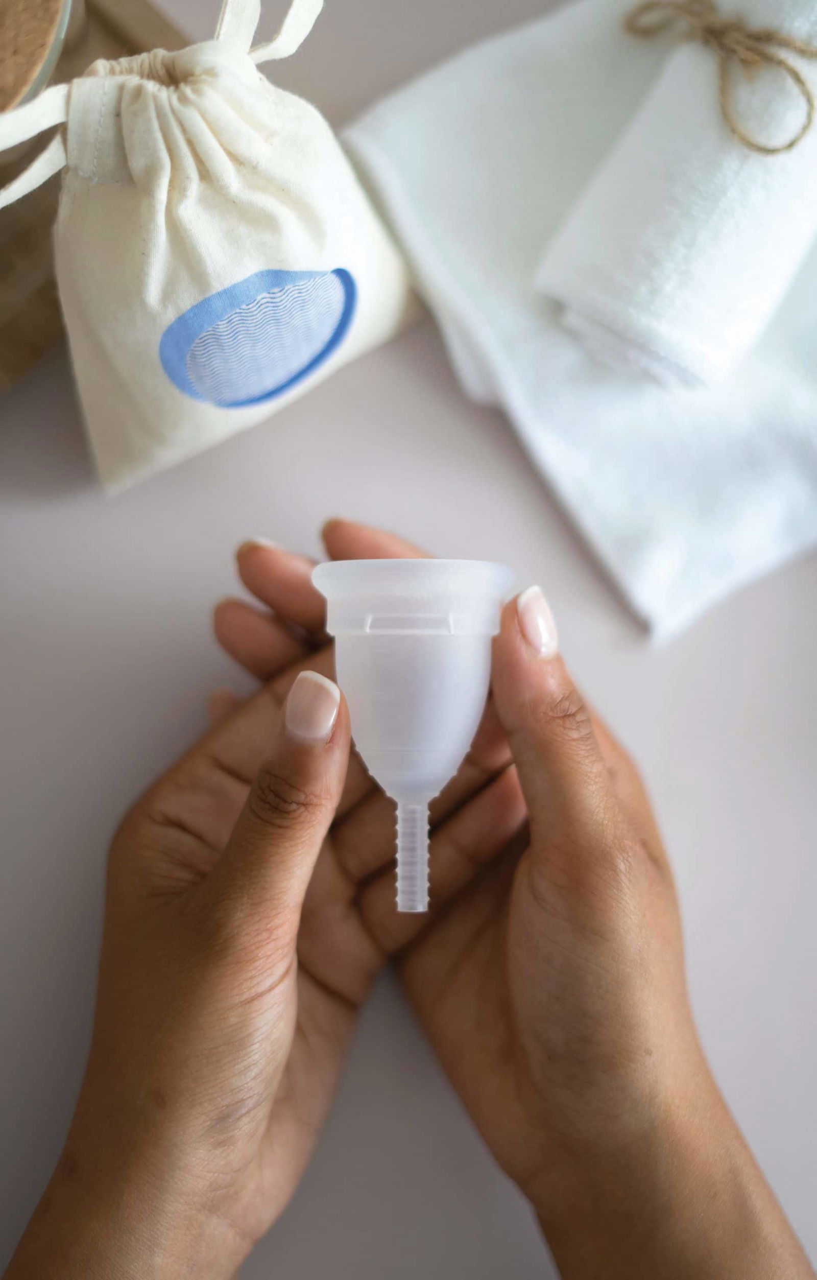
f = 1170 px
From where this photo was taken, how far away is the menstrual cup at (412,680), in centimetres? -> around 19.4cm
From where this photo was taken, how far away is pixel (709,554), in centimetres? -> around 28.6cm
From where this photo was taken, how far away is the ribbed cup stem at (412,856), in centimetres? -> around 20.8cm
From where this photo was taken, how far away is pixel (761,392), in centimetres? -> around 29.0cm
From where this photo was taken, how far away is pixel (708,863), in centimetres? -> around 28.0cm
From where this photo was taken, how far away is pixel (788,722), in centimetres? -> around 28.9cm
